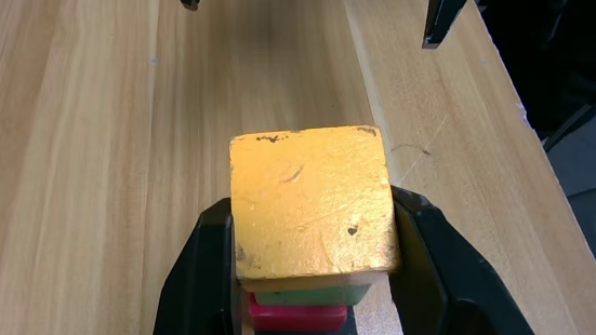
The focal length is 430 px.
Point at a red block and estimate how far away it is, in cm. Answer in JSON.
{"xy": [269, 318], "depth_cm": 17.8}
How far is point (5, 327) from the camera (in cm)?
20.7
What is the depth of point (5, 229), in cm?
23.1
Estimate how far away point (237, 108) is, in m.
0.266
